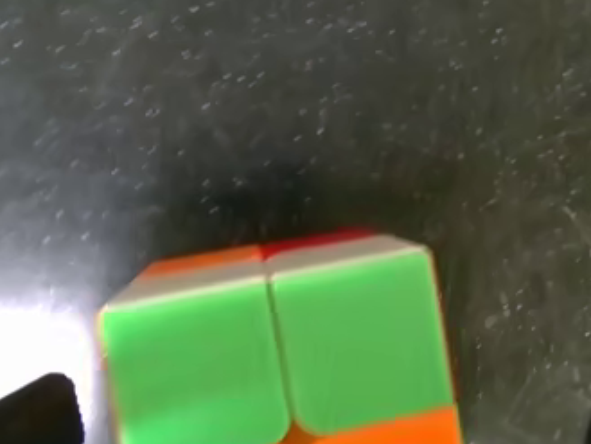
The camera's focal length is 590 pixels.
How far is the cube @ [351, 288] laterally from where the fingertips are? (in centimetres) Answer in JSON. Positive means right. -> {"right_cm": 0.2}
